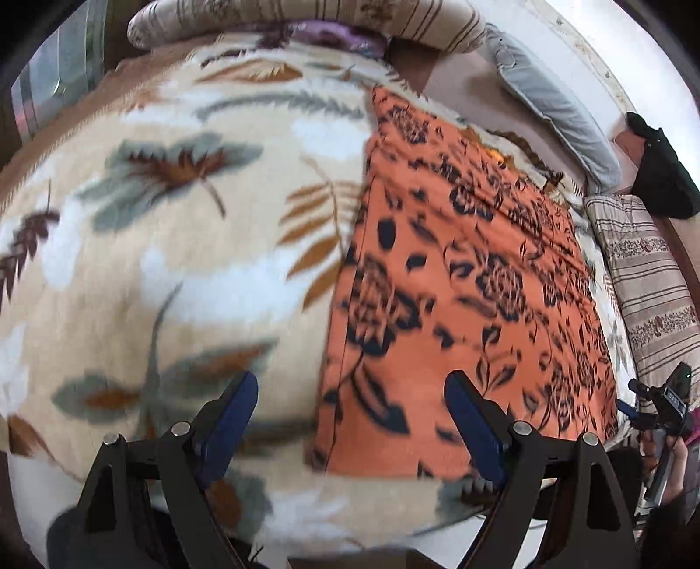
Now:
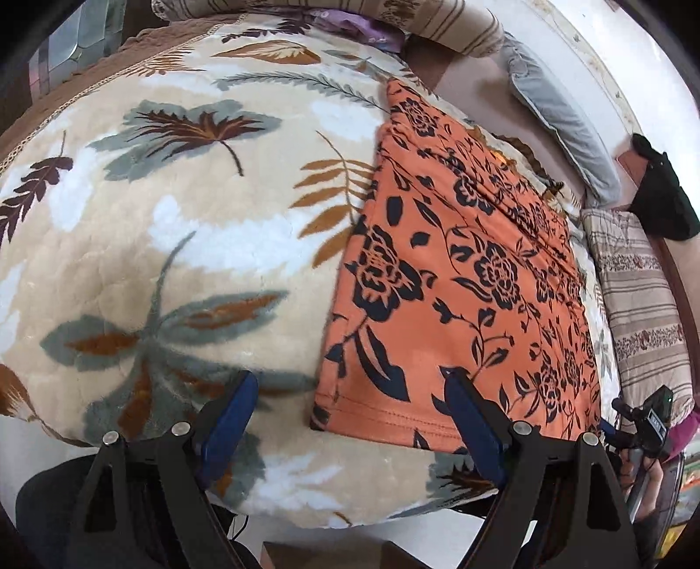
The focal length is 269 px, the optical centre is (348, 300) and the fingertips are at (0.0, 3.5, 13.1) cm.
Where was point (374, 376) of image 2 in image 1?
[372, 416]
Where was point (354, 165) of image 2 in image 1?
[341, 188]
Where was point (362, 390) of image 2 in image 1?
[361, 431]
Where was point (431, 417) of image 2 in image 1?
[435, 448]
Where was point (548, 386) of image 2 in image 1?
[560, 395]
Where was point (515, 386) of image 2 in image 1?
[524, 403]
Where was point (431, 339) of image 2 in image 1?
[432, 369]
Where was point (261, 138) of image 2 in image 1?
[243, 171]
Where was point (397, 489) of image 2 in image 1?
[405, 516]
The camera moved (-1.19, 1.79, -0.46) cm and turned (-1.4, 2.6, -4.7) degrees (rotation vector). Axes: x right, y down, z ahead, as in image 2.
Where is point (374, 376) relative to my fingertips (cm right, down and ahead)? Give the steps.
Same point in image 1: (372, 416)
Lens distortion: too large to triangulate
Depth ≈ 14.1 cm
Right of the camera = (x − centre x) × depth ÷ focal length = (374 − 348) × 14.1 ÷ 269 = 1.4 cm
Down from the camera = (y − centre y) × depth ÷ focal length = (376 − 300) × 14.1 ÷ 269 = 4.0 cm
From the fingertips = (right, down, depth) − fingertips = (1.4, 4.0, 14.1) − (0.0, 3.5, 13.1) = (1.4, 0.5, 1.0) cm
Between the fingers? maybe
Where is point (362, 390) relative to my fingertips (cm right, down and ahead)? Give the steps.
Same point in image 1: (361, 431)
Lens distortion: too large to triangulate
Depth ≈ 13.7 cm
Right of the camera ≈ 0.7 cm
Down from the camera ≈ 4.8 cm
From the fingertips = (right, down, depth) − fingertips = (0.7, 4.8, 13.7) − (0.0, 3.5, 13.1) = (0.7, 1.3, 0.6) cm
Between the fingers? maybe
